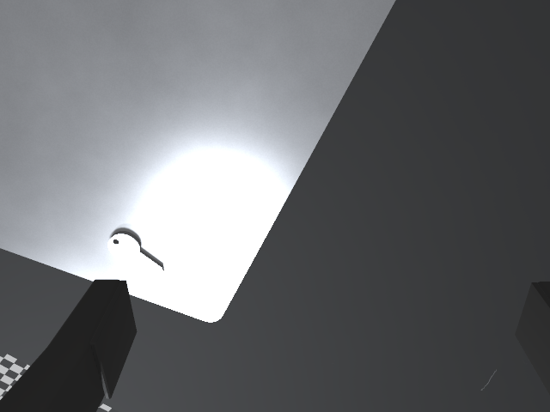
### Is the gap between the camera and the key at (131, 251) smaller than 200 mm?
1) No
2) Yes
1

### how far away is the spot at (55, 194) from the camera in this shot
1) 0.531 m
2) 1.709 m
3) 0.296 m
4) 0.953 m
3

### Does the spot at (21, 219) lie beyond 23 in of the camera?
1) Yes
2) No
2

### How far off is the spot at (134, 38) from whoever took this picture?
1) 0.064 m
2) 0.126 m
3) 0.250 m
3

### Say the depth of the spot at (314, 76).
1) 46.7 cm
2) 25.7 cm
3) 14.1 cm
2

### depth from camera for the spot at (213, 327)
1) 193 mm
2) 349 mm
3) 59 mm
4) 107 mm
2

